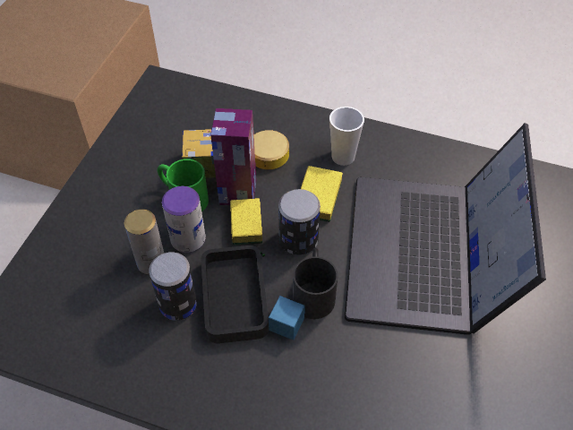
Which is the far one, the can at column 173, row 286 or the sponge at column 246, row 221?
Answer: sponge
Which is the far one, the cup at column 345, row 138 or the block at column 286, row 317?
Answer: cup
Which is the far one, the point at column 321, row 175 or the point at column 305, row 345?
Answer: point at column 321, row 175
